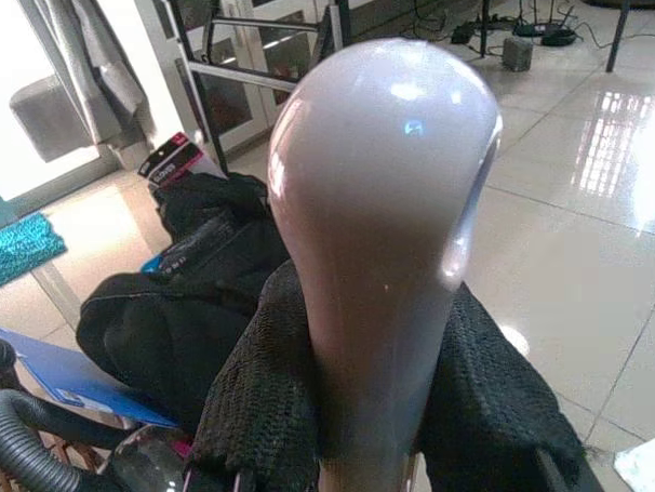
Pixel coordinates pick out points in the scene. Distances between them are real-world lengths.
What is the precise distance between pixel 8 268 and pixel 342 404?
5.253 feet

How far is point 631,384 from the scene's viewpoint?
2.509 feet

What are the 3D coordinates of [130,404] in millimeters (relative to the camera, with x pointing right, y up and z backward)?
(-240, -194, -531)

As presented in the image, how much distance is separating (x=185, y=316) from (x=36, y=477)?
229 mm

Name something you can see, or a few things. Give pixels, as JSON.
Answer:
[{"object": "broom handle", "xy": [382, 227]}]

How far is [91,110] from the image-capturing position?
4.841ft

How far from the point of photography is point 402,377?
0.059 meters

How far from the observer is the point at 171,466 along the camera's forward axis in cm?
51.2

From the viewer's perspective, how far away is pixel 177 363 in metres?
0.537

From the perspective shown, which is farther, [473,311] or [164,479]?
[164,479]

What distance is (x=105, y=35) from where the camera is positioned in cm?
138.8

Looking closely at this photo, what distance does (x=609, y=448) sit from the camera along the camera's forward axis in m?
0.692

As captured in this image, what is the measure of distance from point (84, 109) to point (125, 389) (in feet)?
4.034

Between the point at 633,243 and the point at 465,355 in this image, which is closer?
the point at 465,355

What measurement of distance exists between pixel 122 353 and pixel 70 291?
0.793 meters

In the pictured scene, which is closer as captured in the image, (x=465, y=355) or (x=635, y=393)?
(x=465, y=355)

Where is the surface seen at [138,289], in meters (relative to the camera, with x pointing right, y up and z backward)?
(-0.269, -0.062, -0.626)

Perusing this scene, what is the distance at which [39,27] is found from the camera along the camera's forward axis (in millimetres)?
1419
